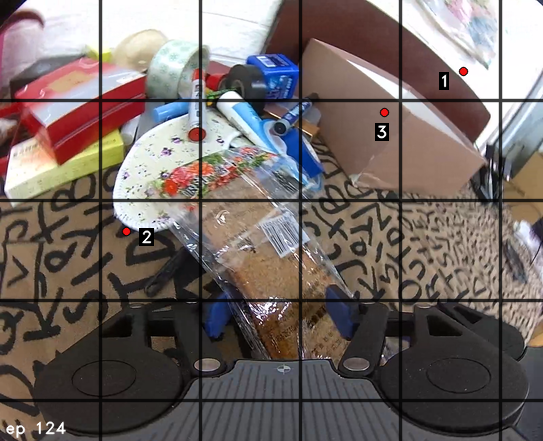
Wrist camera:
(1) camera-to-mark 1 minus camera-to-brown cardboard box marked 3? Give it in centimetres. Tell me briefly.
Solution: 25.0 cm more distance.
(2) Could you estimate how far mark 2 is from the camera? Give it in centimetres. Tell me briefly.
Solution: Close to 15.7 cm.
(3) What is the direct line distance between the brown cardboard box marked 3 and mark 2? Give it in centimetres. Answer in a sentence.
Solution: The distance is about 27.8 cm.
